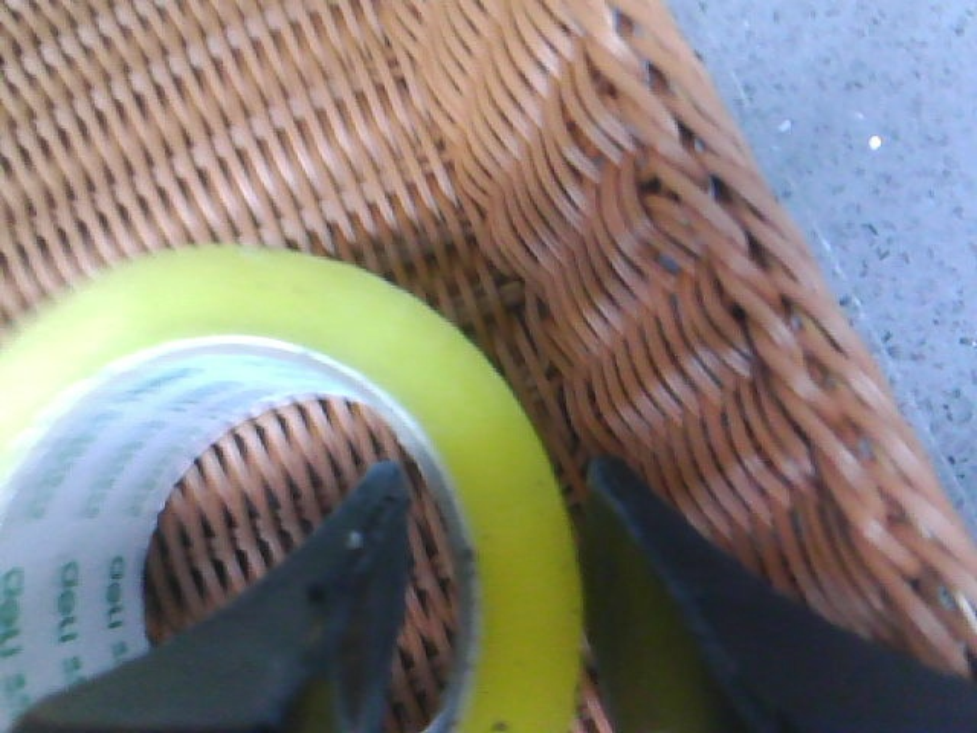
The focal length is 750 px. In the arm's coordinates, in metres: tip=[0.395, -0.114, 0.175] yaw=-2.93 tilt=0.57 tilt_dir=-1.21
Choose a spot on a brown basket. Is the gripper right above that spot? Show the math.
Brown basket: pixel (535, 161)
Spot straight below the gripper: (487, 550)
Error right in the image ~ 0.006 m
Error up in the image ~ 0.074 m
Image right, in the arm's axes = (cos(yaw), sin(yaw)) = (cos(-2.93), sin(-2.93)) = (-0.978, -0.210)
Image up, in the arm's axes = (-sin(yaw), cos(yaw)) = (0.210, -0.978)
Move = error right * image right + error up * image up = 0.006 * (-0.978, -0.210) + 0.074 * (0.210, -0.978) = (0.010, -0.074) m
Goal = tip + move = (0.395, -0.114) + (0.010, -0.074) = (0.405, -0.188) m
Length of the move = sqrt(0.010**2 + (-0.074)**2) = 0.075 m
Lined up (within 0.02 m)? 0.075 >= 0.02, so no
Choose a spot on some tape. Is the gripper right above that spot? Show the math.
Tape: pixel (185, 342)
Spot straight below the gripper: (487, 550)
Error right in the image ~ -0.048 m
Error up in the image ~ 0.031 m
Image right, in the arm's axes = (cos(yaw), sin(yaw)) = (cos(-2.93), sin(-2.93)) = (-0.978, -0.210)
Image up, in the arm's axes = (-sin(yaw), cos(yaw)) = (0.210, -0.978)
Move = error right * image right + error up * image up = -0.048 * (-0.978, -0.210) + 0.031 * (0.210, -0.978) = (0.053, -0.020) m
Goal = tip + move = (0.395, -0.114) + (0.053, -0.020) = (0.448, -0.134) m
Length of the move = sqrt(0.053**2 + (-0.020)**2) = 0.057 m
Lined up (within 0.02 m)? 0.057 >= 0.02, so no
